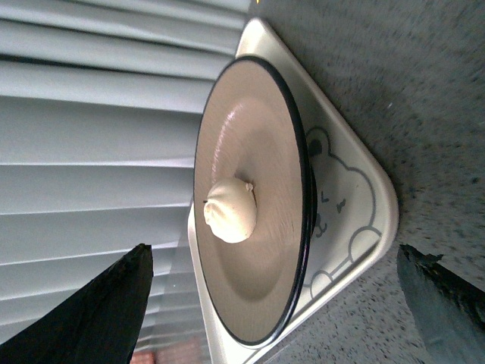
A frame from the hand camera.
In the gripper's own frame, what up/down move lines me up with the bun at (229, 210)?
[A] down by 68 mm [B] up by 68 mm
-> [A] down by 68 mm
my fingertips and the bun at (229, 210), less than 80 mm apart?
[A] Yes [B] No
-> [B] No
